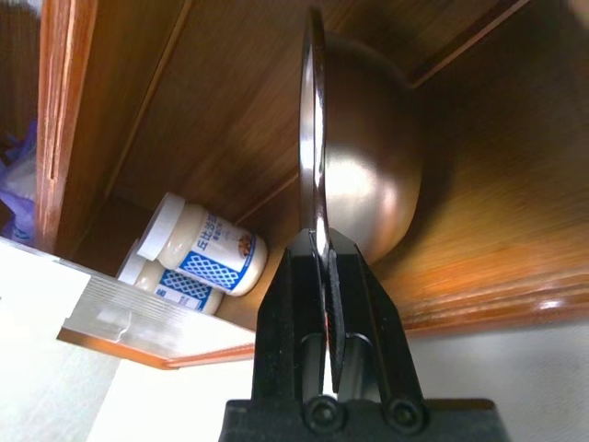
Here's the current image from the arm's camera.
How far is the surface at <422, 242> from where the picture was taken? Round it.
16 centimetres.

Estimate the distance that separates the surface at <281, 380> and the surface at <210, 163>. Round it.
I get 32 centimetres.

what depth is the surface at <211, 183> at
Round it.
That's 39 centimetres.

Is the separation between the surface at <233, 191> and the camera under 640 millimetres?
Yes

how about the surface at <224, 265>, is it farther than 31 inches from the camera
No

